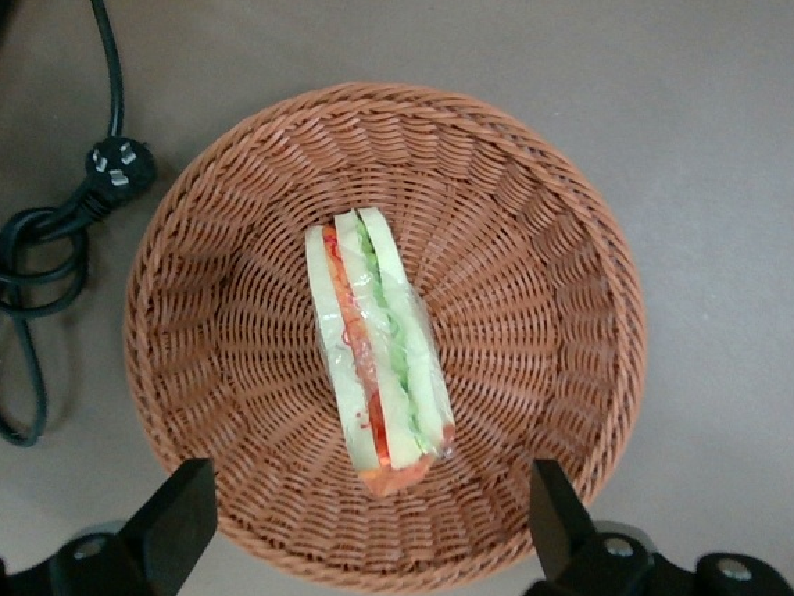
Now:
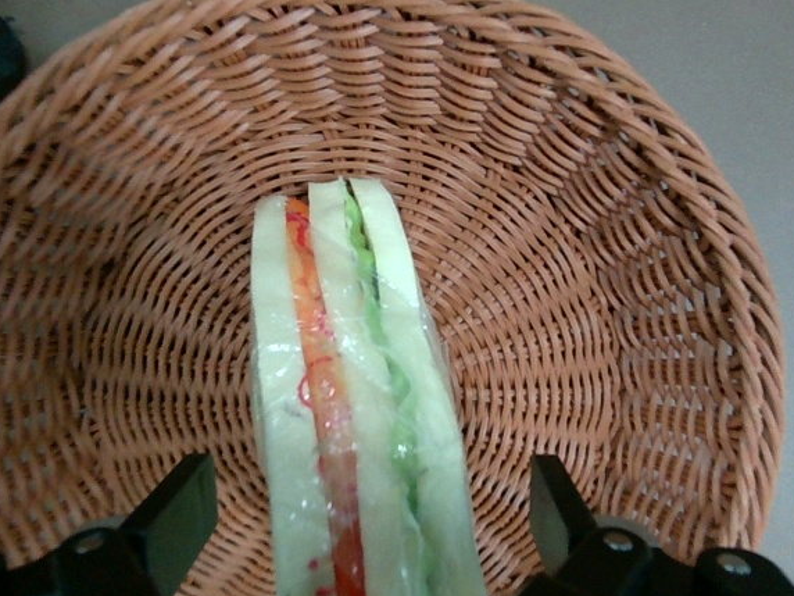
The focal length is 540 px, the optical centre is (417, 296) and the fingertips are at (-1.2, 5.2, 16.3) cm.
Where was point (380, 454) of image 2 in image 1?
[386, 364]
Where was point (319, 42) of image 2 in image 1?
[326, 132]
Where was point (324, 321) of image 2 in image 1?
[351, 299]
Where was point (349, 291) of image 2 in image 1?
[362, 279]
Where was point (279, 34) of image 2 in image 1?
[303, 134]
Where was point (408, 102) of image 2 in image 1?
[387, 152]
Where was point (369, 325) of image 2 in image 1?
[376, 297]
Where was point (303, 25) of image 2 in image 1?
[315, 126]
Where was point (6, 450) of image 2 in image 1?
[188, 396]
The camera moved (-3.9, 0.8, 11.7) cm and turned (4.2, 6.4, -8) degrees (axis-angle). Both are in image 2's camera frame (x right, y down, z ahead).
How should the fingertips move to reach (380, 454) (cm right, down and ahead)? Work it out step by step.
In image 1: (386, 364)
Lens distortion: small
With the camera's turn undone = (386, 364) rotated by (-4.2, -6.4, 8) degrees = (312, 396)
Parallax in x = 312 - 380 = -68 px
Pixels from centre = 312 - 417 = -105 px
Depth = (focal length * move right - pixels from centre * move ahead) / parallax = (540 * (-3.9) - (-105) * 11.7) / (-68) = (-2106 - (-1228.5)) / (-68) = -877.5 / (-68) = 12.9 cm
Right of the camera = (x - centre x) * depth / focal length = (380 - 417) * 12.9 / 540 = -0.9 cm
Down from the camera = (y - centre y) * depth / focal length = (454 - 296) * 12.9 / 540 = 3.8 cm
From the fingertips = (right, down, depth) - fingertips = (-0.9, 3.8, 12.9) - (-1.2, 5.2, 16.3) = (0.3, -1.4, -3.4) cm
Would closing now pinch that exact spot? no
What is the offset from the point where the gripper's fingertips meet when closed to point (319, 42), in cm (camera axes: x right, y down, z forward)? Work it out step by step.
In image 1: (326, 132)
Lens distortion: small
With the camera's turn undone = (326, 132) rotated by (-4.2, -6.4, 8) degrees = (287, 156)
Parallax in y = 156 - 42 = 114 px
Pixels from centre = 156 - 296 = -140 px
Depth = (focal length * move down - pixels from centre * move ahead) / parallax = (540 * 0.8 - (-140) * 11.7) / 114 = (432 - (-1638)) / 114 = 2070 / 114 = 18.2 cm
Right of the camera = (x - centre x) * depth / focal length = (319 - 417) * 18.2 / 540 = -3.3 cm
Down from the camera = (y - centre y) * depth / focal length = (42 - 296) * 18.2 / 540 = -8.6 cm
From the fingertips = (right, down, depth) - fingertips = (-3.3, -8.6, 18.2) - (-1.2, 5.2, 16.3) = (-2.1, -13.8, 1.9) cm
Would closing now pinch that exact spot? no
